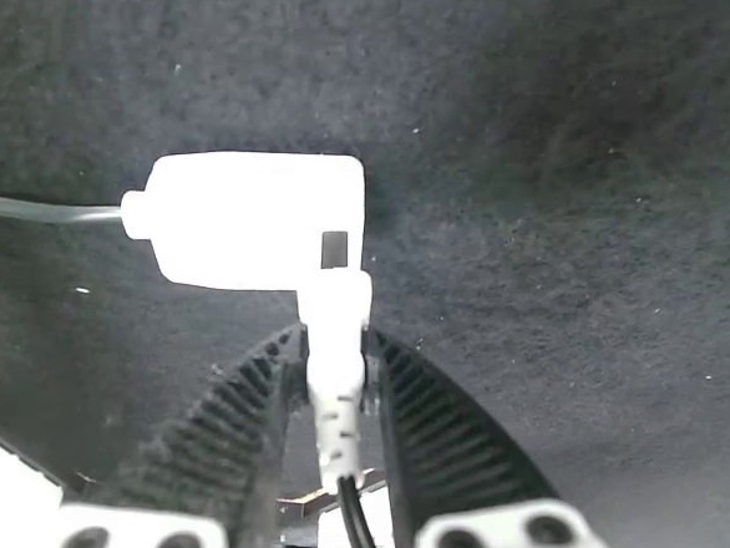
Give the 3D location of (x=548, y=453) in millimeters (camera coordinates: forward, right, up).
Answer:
(239, 77, -76)

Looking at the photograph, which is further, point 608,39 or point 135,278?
point 135,278

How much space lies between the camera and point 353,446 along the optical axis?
0.128 metres

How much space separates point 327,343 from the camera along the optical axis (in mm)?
123

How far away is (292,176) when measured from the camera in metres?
0.131

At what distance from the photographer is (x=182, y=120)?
128mm

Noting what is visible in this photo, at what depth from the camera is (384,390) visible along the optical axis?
11.0 cm

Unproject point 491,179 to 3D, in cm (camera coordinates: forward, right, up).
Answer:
(13.9, 3.1, 2.3)

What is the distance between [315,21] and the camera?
112 millimetres

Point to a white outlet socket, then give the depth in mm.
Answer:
(257, 221), 136 mm

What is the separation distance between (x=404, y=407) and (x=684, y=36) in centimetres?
9.3

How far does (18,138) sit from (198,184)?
4.3 cm

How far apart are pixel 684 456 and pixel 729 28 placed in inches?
7.52

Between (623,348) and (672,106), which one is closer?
(672,106)

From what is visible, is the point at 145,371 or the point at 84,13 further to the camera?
the point at 145,371

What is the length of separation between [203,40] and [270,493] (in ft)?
0.289

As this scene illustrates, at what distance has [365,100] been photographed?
0.124 metres

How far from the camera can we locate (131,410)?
0.702 ft

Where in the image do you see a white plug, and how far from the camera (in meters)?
(335,304), 0.121 meters
